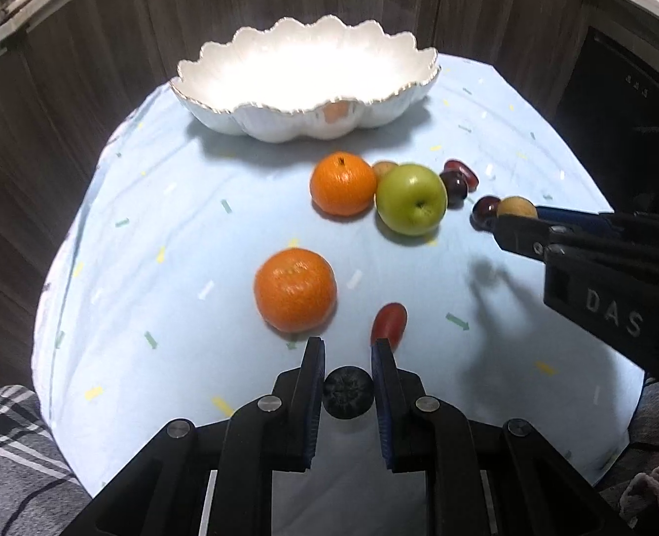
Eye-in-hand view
How long would a straight line from the surface at (540, 221) to the surface at (512, 251) be, in cm? Tell me briefly.
=> The distance is about 2.4 centimetres.
What's the range from the camera to the small dark round berry at (347, 392), in cm? Tell me briefly.
=> That's 10.4 centimetres.
closer to camera: the white scalloped bowl at (302, 78) or the surface at (241, 107)? Tell me briefly.
=> The closer one is the surface at (241, 107).
I need to know: is the surface at (579, 168) nearer the camera than the surface at (512, 251) is?
=> nope
camera to the surface at (513, 58) distance pls
I need it in cm. Tell me briefly.
=> 50.7 centimetres from the camera.
